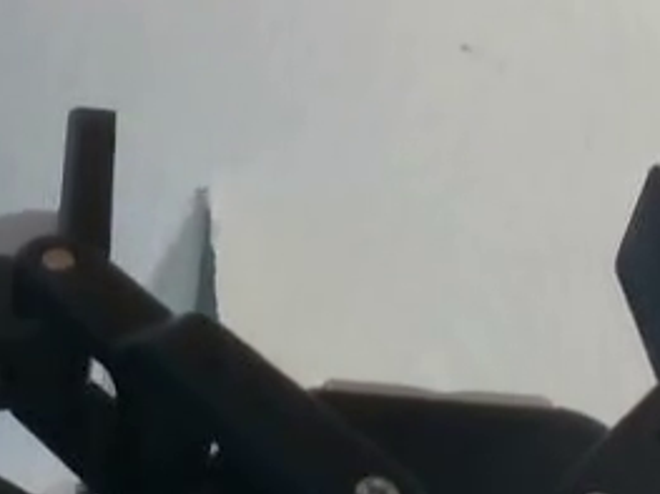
what depth is the point at column 367, row 56 at
Roughly is fine.
approximately 515 millimetres
Checking: how far is the point at column 585, row 43 from my camera right now? Roughly is fine.
approximately 517 millimetres
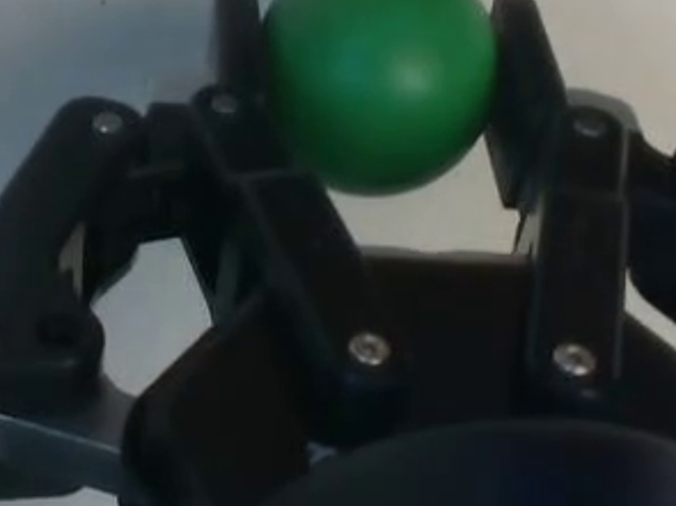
what depth is the point at column 638, row 106 at
Roughly is fine.
approximately 349 millimetres
Checking: how far is the ball at pixel column 379, row 62 from my camera right now? Roughly is fine.
approximately 198 millimetres
